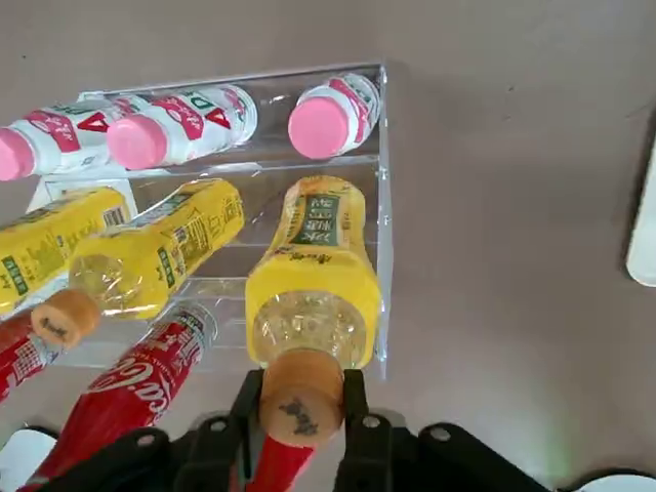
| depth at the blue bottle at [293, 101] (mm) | No blue bottle in this image. |
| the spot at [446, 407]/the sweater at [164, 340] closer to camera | Not in view. |
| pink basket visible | False. |
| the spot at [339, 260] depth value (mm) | 181 |
